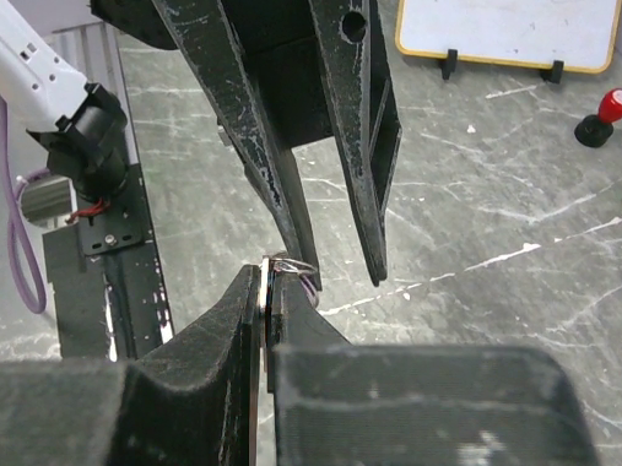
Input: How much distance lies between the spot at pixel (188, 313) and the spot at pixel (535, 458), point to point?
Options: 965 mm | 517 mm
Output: 517 mm
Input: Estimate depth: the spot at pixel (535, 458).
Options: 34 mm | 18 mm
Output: 34 mm
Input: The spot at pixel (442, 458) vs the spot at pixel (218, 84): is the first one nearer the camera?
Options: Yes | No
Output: Yes
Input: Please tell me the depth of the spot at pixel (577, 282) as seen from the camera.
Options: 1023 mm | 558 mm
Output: 558 mm
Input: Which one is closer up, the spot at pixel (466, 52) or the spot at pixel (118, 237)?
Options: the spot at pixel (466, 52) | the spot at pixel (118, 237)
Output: the spot at pixel (118, 237)
